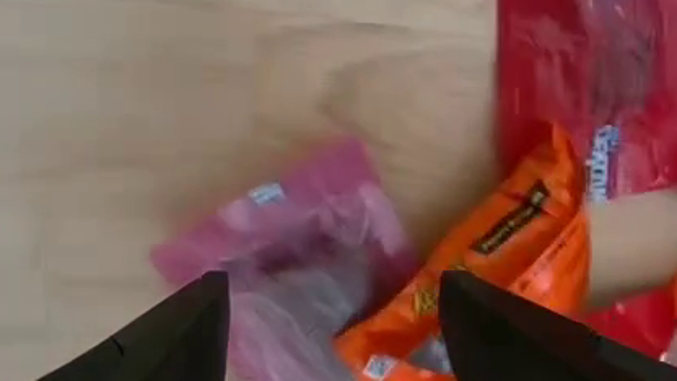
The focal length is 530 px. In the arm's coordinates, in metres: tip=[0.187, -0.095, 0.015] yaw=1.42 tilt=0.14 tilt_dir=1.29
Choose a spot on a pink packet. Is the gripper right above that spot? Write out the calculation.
Pink packet: at (288, 258)
Spot straight below the gripper: (311, 246)
Offset right in the image ~ -0.006 m
Offset up in the image ~ -0.003 m
Image right, in the arm's axes = (cos(yaw), sin(yaw)) = (cos(1.42), sin(1.42)) = (0.150, 0.989)
Image up, in the arm's axes = (-sin(yaw), cos(yaw)) = (-0.989, 0.150)
Move = offset right * image right + offset up * image up = -0.006 * (0.150, 0.989) + (-0.003) * (-0.989, 0.150) = (0.002, -0.006) m
New position = tip + move = (0.187, -0.095) + (0.002, -0.006) = (0.189, -0.101) m
Distance to move = sqrt(0.002**2 + (-0.006)**2) = 0.006 m
Lined up (within 0.02 m)? 0.006 < 0.02, so yes
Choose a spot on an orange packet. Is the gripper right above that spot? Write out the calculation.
Orange packet: at (492, 258)
Spot straight below the gripper: (311, 246)
Offset right in the image ~ 0.041 m
Offset up in the image ~ 0.000 m
Image right, in the arm's axes = (cos(yaw), sin(yaw)) = (cos(1.42), sin(1.42)) = (0.150, 0.989)
Image up, in the arm's axes = (-sin(yaw), cos(yaw)) = (-0.989, 0.150)
Move = offset right * image right + offset up * image up = 0.041 * (0.150, 0.989) + 0.000 * (-0.989, 0.150) = (0.006, 0.041) m
New position = tip + move = (0.187, -0.095) + (0.006, 0.041) = (0.193, -0.054) m
Distance to move = sqrt(0.006**2 + 0.041**2) = 0.041 m
Lined up (within 0.02 m)? 0.041 >= 0.02, so no
